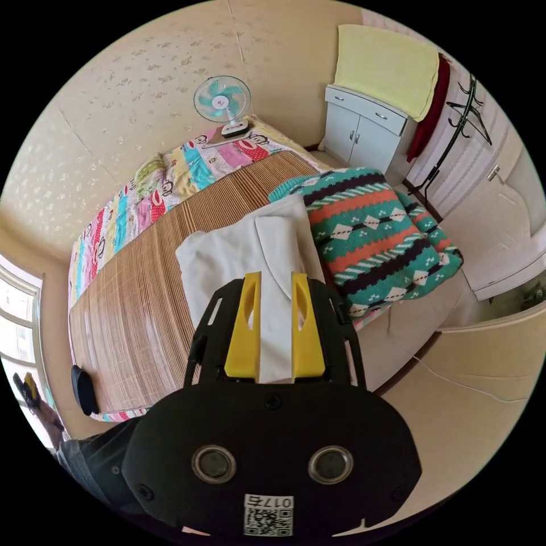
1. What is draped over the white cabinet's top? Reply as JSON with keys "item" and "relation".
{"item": "yellow towel", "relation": "on top of the white cabinet"}
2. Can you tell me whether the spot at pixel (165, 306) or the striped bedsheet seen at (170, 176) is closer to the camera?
The spot at pixel (165, 306)
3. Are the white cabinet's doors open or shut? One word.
Shut
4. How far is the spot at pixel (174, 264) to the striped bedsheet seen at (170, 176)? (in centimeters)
About 63.2 cm
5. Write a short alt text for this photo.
Fisheye view of a gripper over a bed with a white garment and a colorful patterned textile in a bedroom.
